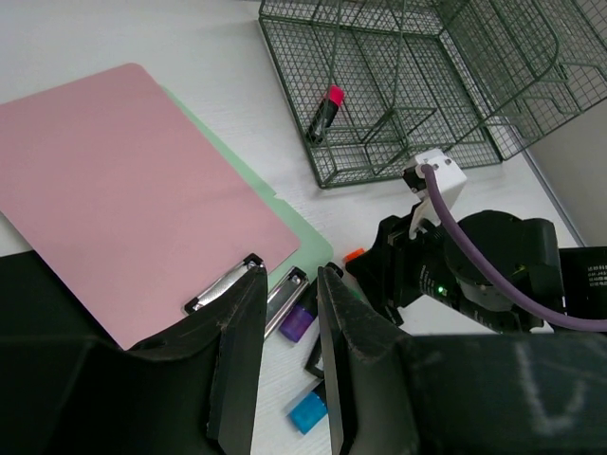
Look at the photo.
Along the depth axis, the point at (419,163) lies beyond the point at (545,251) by 92 mm.
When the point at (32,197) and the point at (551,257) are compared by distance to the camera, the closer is the point at (551,257).
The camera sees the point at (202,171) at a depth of 434 mm.
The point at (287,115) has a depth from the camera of 521 mm.
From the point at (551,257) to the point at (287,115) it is 384 mm.
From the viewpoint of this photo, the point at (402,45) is 696 mm away.
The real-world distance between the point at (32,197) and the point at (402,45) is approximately 646 mm.
